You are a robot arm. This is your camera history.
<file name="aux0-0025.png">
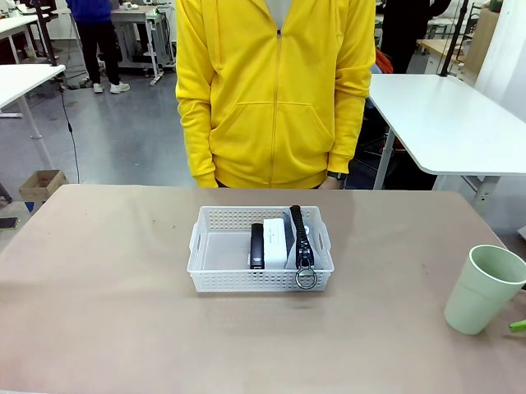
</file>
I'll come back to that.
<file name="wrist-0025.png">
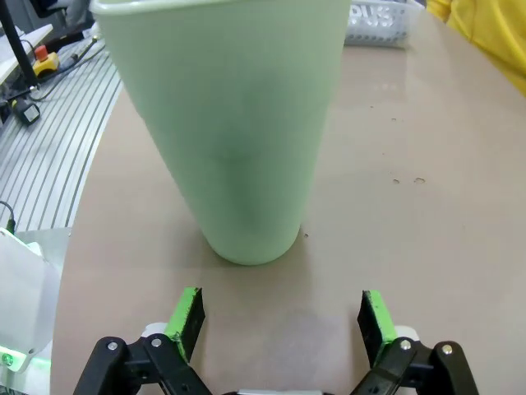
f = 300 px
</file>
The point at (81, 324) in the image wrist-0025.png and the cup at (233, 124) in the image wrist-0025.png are 176 millimetres apart.
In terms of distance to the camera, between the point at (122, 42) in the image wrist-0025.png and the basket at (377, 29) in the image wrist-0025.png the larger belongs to the basket at (377, 29) in the image wrist-0025.png.
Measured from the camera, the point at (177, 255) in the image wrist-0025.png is 196 millimetres away.
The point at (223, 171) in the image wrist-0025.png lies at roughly 108 millimetres from the camera.
